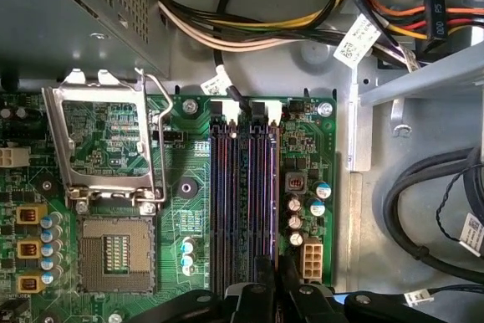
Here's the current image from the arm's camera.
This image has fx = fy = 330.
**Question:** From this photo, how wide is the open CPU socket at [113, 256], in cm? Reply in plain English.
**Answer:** The open CPU socket at [113, 256] measures 4.0 cm across.

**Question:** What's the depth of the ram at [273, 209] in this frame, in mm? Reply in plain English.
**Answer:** The camera sees the ram at [273, 209] at a depth of 164 mm.

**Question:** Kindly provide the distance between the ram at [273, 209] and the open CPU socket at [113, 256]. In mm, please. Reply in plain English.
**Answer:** The distance from the ram at [273, 209] to the open CPU socket at [113, 256] is 91 mm.

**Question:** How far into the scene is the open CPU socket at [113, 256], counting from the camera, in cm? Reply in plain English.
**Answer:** Along the camera's viewing axis, the open CPU socket at [113, 256] is 17.8 cm out.

